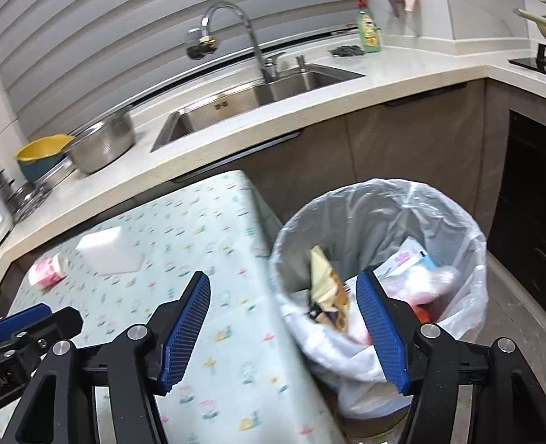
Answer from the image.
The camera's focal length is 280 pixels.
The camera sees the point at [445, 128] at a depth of 64.4 cm.
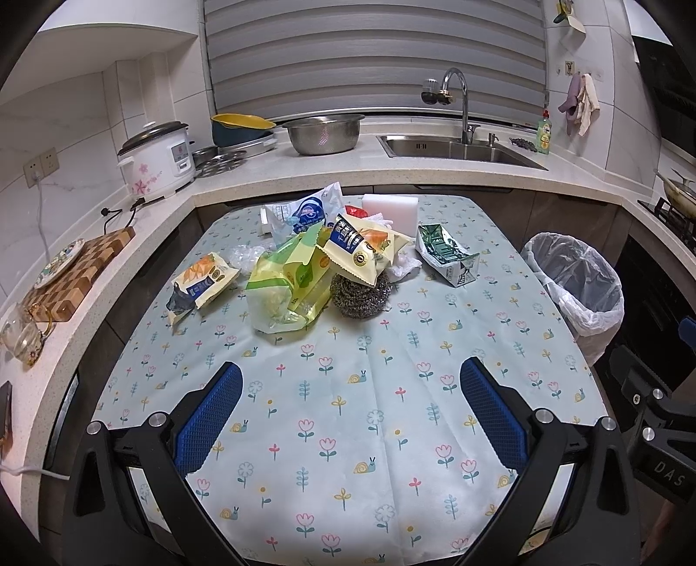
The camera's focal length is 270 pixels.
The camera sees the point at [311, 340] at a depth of 31.8 cm.
